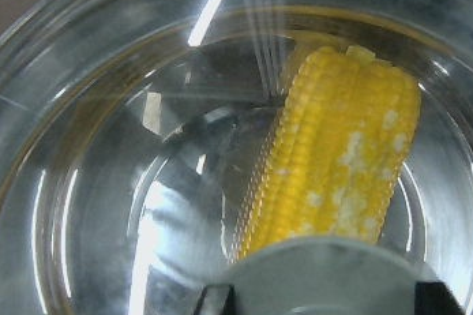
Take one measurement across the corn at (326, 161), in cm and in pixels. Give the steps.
Physical size ~ 4.9 cm
Edges: (272, 142), (393, 185)
Size in pixels = sqrt((393 - 272)**2 + (185 - 142)**2) = 128 px
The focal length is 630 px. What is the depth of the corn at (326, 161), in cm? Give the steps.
Distance = focal length * physical size / size in pixels = 630 * 4.9 / 128 = 24.1 cm
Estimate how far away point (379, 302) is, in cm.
14.6
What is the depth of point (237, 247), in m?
0.281
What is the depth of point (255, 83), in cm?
26.5
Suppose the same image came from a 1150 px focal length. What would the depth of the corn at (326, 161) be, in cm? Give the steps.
Distance = focal length * physical size / size in pixels = 1150 * 4.9 / 128 = 44.0 cm
